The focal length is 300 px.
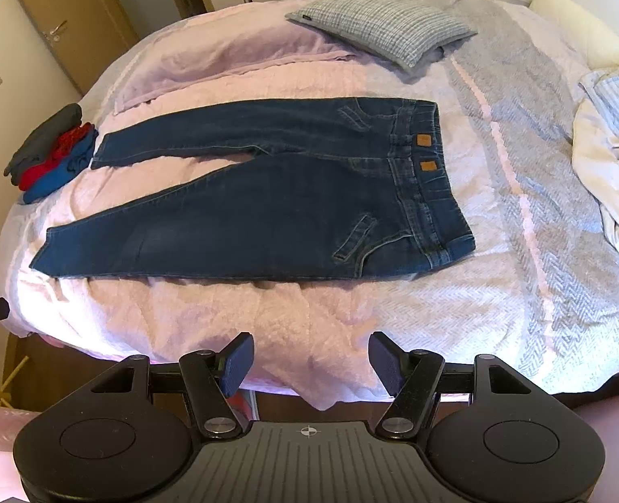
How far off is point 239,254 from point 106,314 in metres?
0.260

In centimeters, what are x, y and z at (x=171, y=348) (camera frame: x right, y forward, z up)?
(-19.5, 37.8, -13.6)

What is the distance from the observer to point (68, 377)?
97.5 centimetres

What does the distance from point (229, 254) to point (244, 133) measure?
283mm

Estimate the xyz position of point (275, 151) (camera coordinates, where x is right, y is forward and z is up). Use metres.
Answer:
(-0.059, 0.504, 0.175)

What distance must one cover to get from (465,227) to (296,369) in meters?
0.292

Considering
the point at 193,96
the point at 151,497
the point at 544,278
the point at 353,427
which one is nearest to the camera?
the point at 151,497

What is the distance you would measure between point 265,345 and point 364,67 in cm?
65.9

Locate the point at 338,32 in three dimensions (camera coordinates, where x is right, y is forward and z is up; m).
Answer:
(0.076, 0.617, 0.560)

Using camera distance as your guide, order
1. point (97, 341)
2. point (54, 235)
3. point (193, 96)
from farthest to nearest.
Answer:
point (193, 96) → point (54, 235) → point (97, 341)

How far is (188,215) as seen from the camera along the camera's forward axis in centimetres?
46.0

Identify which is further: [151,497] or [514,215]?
[514,215]

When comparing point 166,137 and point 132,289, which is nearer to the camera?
point 132,289

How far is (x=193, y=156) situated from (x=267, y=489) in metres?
0.635

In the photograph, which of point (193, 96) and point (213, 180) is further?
point (193, 96)

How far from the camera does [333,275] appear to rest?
0.384 m

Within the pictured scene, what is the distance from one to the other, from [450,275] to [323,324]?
6.95 inches

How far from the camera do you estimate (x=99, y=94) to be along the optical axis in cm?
83.3

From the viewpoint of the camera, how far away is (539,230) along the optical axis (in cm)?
37.1

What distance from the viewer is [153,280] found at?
0.426m

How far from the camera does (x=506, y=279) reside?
335mm

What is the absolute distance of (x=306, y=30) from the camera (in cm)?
63.4

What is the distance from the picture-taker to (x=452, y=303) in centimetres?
34.0
